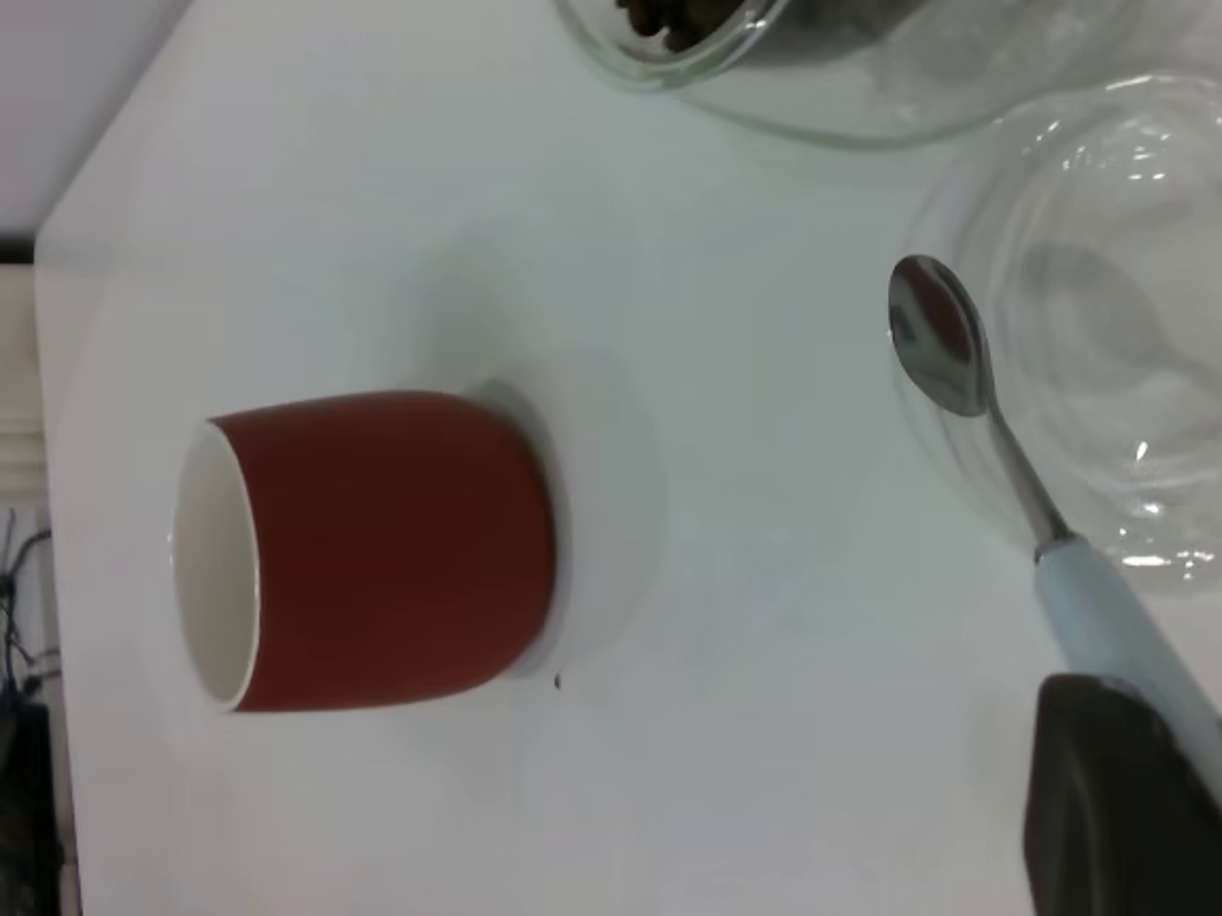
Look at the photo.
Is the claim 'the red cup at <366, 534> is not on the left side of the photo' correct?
no
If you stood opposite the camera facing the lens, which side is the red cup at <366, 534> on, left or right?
right
